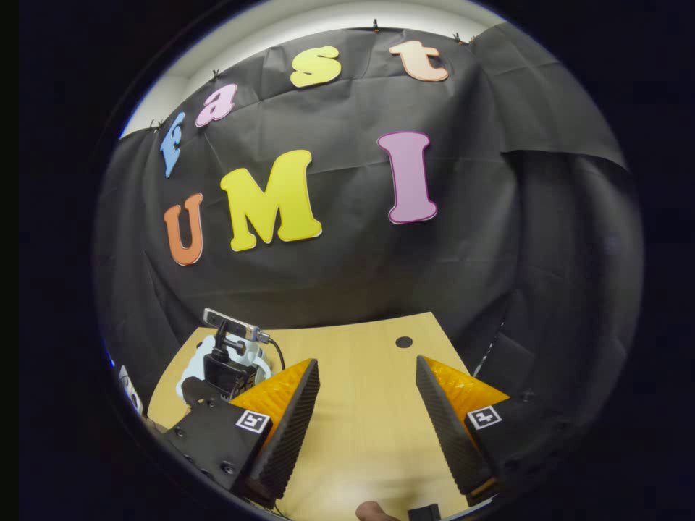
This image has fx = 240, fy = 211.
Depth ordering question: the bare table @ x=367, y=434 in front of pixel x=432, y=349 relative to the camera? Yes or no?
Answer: Yes.
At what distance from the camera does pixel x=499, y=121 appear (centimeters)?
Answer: 55.6 centimeters.
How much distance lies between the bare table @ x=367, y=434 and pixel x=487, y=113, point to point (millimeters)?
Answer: 1169 millimeters.
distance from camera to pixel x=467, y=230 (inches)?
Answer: 27.0 inches.
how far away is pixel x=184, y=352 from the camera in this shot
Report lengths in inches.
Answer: 27.2 inches.
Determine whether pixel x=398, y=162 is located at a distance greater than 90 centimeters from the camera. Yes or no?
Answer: No.
